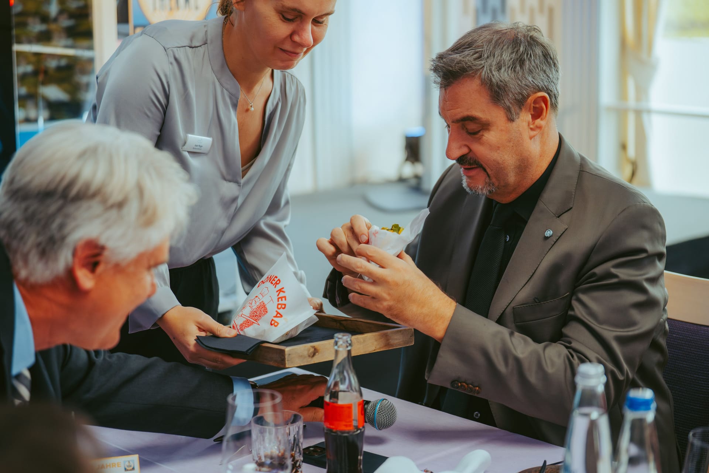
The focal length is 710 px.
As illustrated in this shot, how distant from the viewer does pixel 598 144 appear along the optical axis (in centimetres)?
656

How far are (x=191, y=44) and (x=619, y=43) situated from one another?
5.70m

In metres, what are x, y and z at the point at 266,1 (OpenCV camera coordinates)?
(-0.22, -0.59, 1.77)

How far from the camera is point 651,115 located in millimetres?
6594

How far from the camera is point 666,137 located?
6621 millimetres

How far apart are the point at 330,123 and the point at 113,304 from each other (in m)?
3.59

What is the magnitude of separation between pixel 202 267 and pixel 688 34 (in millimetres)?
5824

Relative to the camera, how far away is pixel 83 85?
311cm

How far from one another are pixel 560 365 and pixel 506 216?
496mm

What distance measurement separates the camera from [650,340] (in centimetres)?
159

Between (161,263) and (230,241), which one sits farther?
(230,241)

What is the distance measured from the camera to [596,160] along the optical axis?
6.58 metres

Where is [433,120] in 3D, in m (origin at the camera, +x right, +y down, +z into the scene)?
(0.59, -0.87, 5.28)

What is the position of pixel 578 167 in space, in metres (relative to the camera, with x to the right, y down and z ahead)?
(0.57, -0.17, 1.79)

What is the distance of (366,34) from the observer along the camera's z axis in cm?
474

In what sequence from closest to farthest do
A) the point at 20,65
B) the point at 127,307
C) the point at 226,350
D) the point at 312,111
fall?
the point at 127,307
the point at 226,350
the point at 20,65
the point at 312,111

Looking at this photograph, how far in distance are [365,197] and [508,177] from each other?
10.3 ft

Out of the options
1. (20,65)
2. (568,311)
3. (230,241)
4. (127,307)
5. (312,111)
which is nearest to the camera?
(127,307)

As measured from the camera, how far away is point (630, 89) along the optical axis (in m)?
6.64

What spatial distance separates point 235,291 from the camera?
388cm

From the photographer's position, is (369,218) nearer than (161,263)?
No

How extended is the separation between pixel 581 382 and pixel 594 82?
610 cm

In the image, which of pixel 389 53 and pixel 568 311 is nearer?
pixel 568 311
